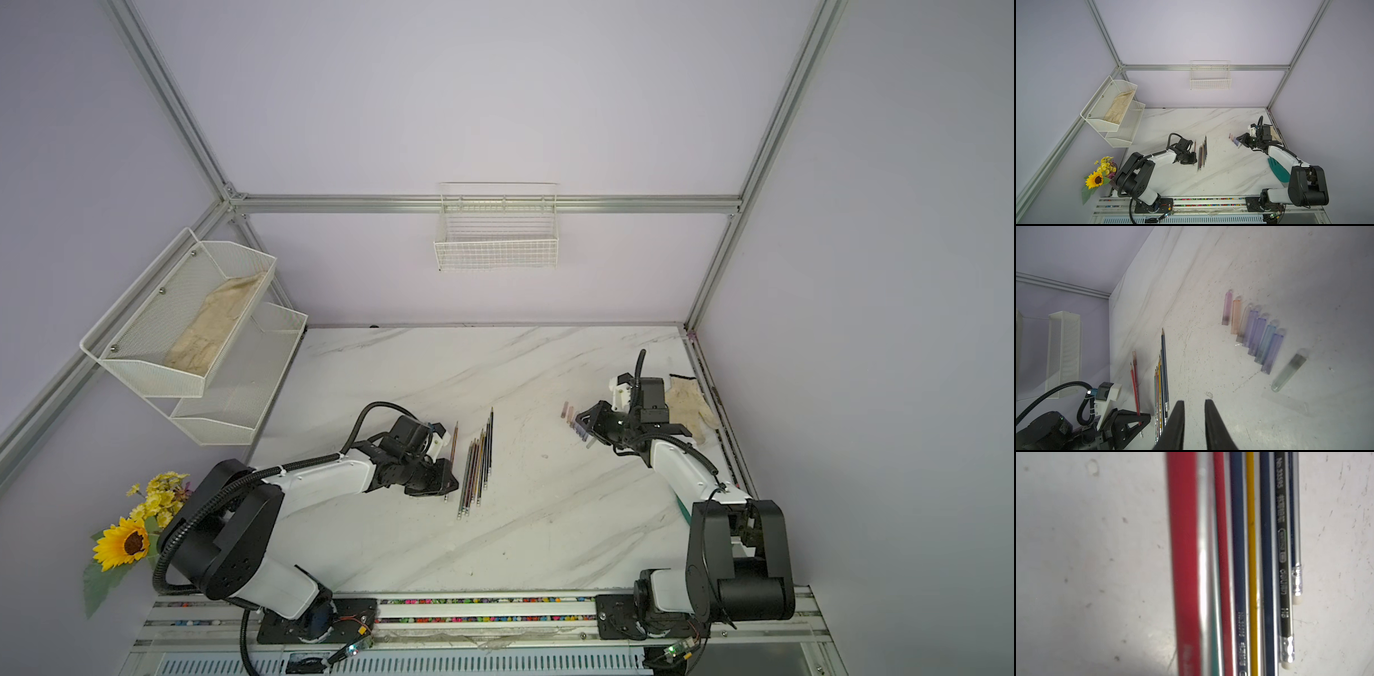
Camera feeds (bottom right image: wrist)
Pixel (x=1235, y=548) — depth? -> Around 10.0 cm
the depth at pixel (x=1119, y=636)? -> Around 8.3 cm
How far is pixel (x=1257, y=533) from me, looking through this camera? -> Around 10.5 cm
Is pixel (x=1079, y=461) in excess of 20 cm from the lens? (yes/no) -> No
